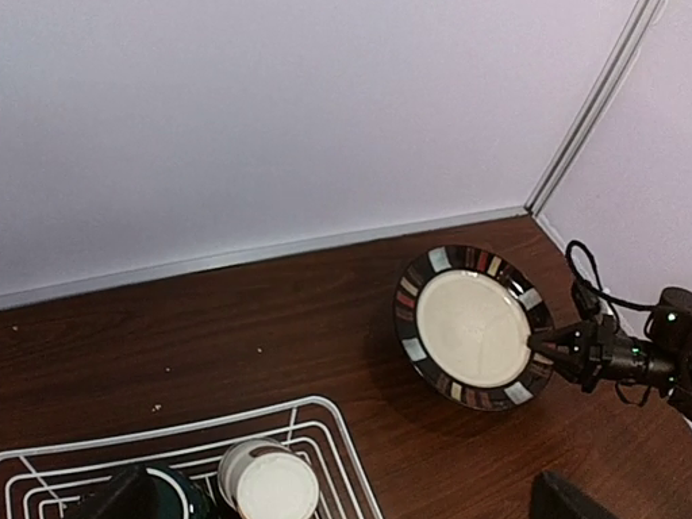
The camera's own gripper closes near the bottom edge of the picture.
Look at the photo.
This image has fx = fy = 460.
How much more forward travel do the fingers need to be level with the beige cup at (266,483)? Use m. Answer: 0.154 meters.
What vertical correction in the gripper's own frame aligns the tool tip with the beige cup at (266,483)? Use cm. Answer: 19.1 centimeters down.
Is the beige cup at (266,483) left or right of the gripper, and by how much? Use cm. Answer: 5.5 centimeters left.
